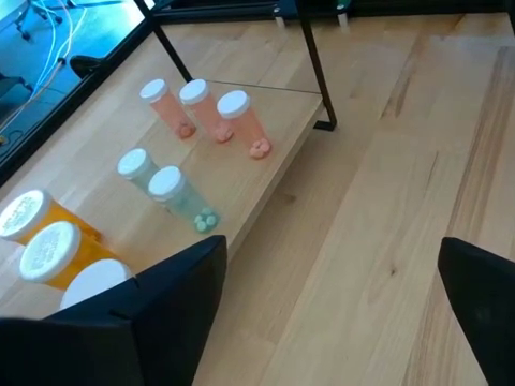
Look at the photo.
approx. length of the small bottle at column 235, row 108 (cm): 6
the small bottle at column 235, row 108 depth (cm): 28
